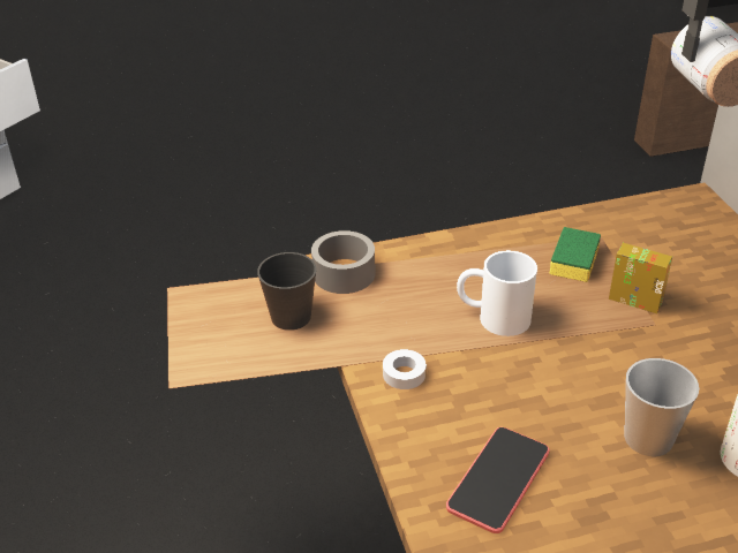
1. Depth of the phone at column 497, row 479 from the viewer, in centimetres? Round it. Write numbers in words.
One hundred seventeen centimetres
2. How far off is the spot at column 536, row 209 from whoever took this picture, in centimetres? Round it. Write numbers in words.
Two hundred eighty centimetres
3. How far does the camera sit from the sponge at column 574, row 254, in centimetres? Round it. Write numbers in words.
One hundred forty-eight centimetres
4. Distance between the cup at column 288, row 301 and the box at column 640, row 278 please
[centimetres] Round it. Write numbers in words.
Fifty-one centimetres
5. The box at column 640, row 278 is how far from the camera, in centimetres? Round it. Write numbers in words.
One hundred thirty-nine centimetres
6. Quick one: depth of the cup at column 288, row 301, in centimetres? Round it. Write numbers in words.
One hundred thirty-five centimetres
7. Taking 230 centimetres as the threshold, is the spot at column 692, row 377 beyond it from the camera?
No
